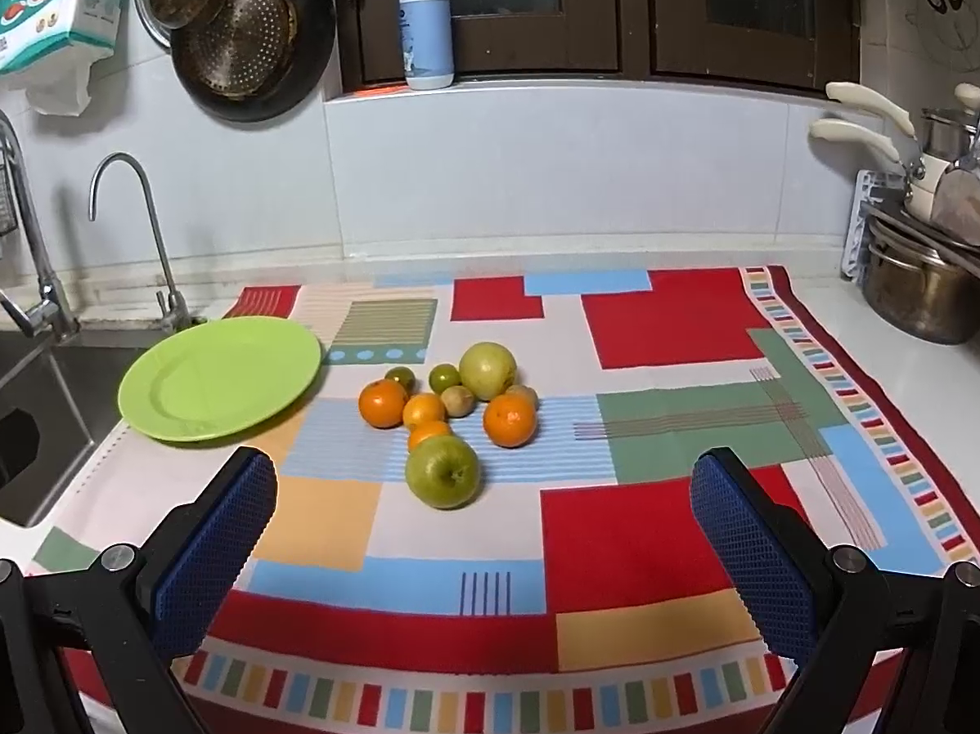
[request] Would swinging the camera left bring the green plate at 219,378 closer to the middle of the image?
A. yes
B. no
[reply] A. yes
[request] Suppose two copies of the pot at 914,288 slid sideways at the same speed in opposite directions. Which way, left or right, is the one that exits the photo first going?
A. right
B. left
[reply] A. right
